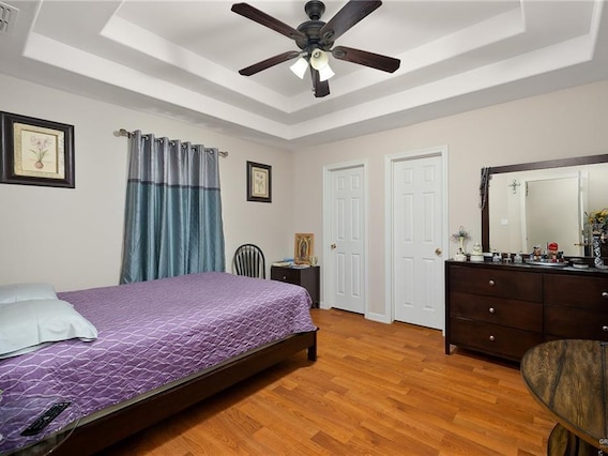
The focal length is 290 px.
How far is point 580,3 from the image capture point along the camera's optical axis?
5.94ft

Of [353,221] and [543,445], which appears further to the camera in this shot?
[353,221]

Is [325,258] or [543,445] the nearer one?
[543,445]

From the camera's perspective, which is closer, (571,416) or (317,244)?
(571,416)

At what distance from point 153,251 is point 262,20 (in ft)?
7.86

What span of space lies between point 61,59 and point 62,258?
164cm

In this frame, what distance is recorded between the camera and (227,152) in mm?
3938

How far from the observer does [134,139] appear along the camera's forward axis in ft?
10.1

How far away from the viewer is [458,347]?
2850 mm

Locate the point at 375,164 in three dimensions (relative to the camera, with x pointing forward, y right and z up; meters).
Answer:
(3.83, 0.94, 0.83)

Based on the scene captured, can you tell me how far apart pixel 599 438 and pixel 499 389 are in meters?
1.47

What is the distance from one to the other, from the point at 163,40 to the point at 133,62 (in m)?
0.32

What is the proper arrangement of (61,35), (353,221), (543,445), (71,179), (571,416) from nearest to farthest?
(571,416) < (543,445) < (61,35) < (71,179) < (353,221)

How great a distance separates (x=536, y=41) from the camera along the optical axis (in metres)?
2.19

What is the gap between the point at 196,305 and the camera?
2114mm

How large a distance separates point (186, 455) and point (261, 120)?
11.2 ft

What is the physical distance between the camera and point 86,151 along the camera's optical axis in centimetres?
286

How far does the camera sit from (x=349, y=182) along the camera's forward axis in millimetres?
4191

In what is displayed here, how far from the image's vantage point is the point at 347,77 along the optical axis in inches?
123

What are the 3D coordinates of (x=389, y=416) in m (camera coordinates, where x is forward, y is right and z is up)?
(1.90, 0.56, -1.24)

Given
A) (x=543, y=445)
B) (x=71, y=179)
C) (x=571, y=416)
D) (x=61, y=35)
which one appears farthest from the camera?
(x=71, y=179)

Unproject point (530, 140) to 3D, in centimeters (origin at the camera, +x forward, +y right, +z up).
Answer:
(271, 216, 83)

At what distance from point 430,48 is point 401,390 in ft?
9.32
